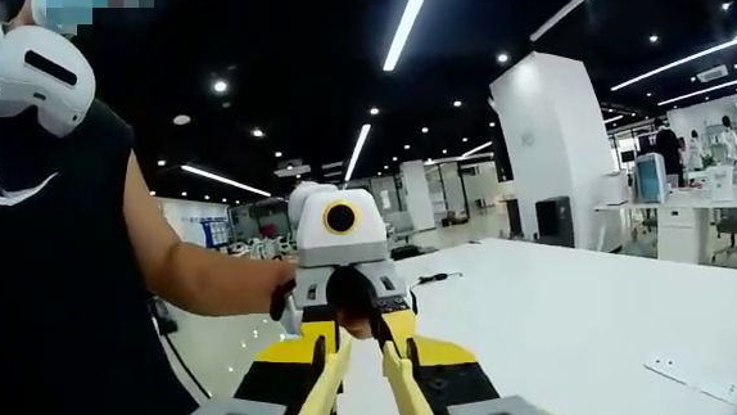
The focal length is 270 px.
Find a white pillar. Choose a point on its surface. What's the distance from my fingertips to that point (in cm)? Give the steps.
Where the fingertips would meet: at (390, 331), depth ≈ 12.8 cm
White pillar: at (414, 176), depth ≈ 537.2 cm
Ahead = object depth - fingertip depth = 537.2 - 12.8 = 524.4 cm
Right of the fingertips ≈ 91.9 cm
Down from the fingertips ≈ -93.6 cm
Distance = √(ahead² + right² + down²) = √(524.4² + 91.9² + (-93.6)²) = 540.6 cm
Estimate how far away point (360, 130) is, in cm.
462.9
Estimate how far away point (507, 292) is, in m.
0.866
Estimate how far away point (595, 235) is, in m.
2.188
